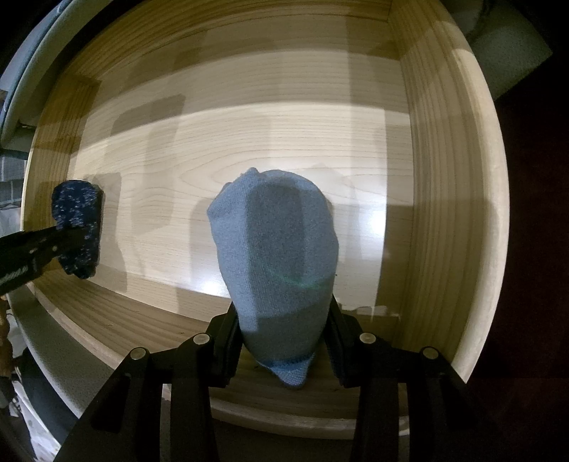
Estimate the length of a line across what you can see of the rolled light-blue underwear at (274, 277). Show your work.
True size ≈ 4.4 cm
Edge pixels: (226, 288), (337, 263)
Apparent size = sqrt((337 - 226)^2 + (288 - 263)^2) = 114 px
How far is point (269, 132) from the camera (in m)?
0.145
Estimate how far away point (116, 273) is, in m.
0.182
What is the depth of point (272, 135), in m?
0.145
